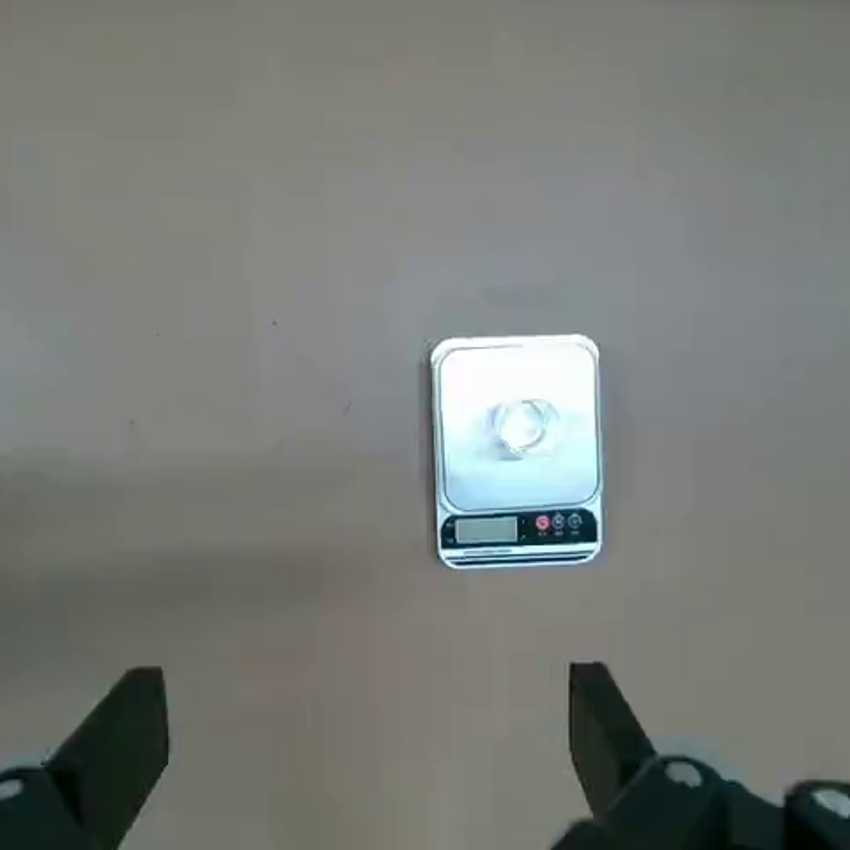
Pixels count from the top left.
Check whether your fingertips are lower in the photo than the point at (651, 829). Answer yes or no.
No.
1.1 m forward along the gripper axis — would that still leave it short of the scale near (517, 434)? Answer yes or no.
no
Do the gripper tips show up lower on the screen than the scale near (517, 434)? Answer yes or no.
Yes.
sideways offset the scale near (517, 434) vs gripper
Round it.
0.10 m to the right, more or less.
